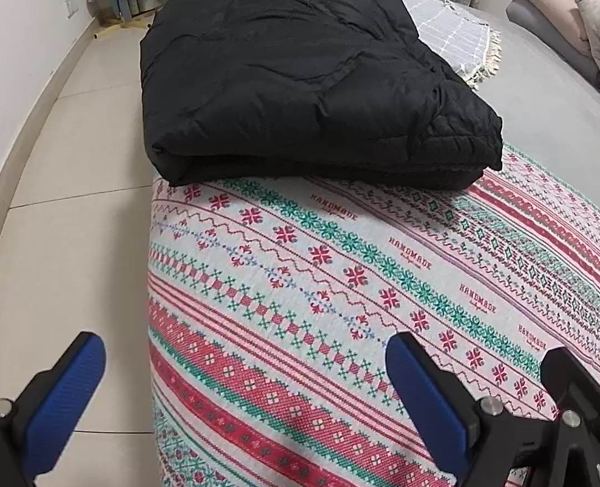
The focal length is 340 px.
Question: Locate the black puffer jacket and estimate the distance from the camera (centimetres).
Answer: 307,76, 20.6 cm

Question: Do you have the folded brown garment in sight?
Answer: Nope.

